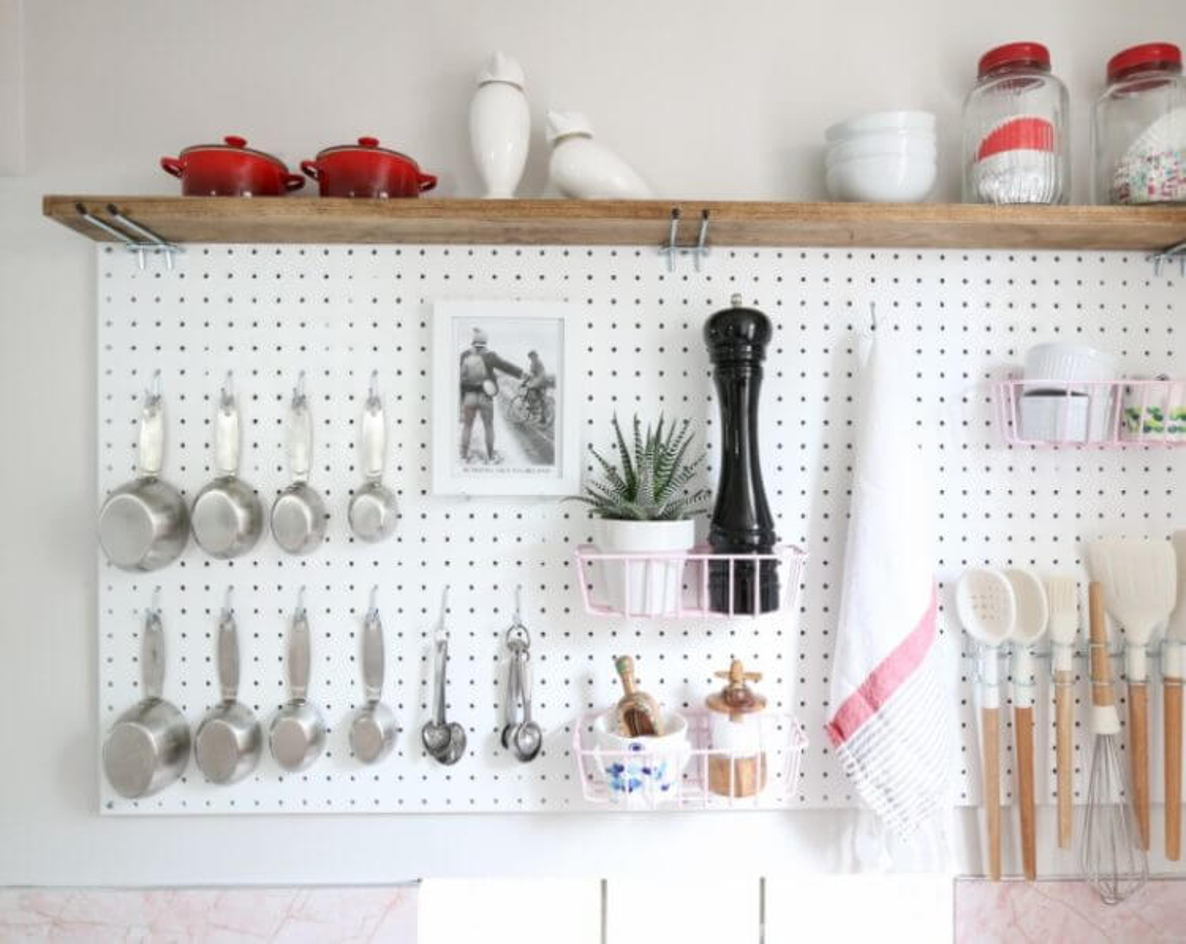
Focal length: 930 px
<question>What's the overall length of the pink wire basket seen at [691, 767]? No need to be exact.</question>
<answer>24cm.</answer>
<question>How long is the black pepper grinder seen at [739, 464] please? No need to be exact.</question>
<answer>33cm.</answer>
